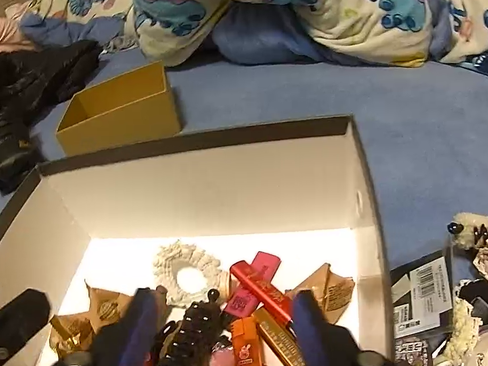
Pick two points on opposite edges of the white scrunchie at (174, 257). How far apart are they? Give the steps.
Real size ≈ 6.2 cm
Opposite edges: (155, 284), (217, 259)
Size in pixels = √((217 - 155)² + (284 - 259)²) = 67 px
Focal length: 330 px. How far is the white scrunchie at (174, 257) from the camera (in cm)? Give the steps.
Distance from the camera = focal length · real size / size in pixels = 330 · 6.2 / 67 = 30.5 cm
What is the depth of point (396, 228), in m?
0.28
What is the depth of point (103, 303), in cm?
26.8
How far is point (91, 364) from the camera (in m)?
0.07
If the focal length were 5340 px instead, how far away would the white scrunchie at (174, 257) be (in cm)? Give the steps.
Distance from the camera = focal length · real size / size in pixels = 5340 · 6.2 / 67 = 494.1 cm
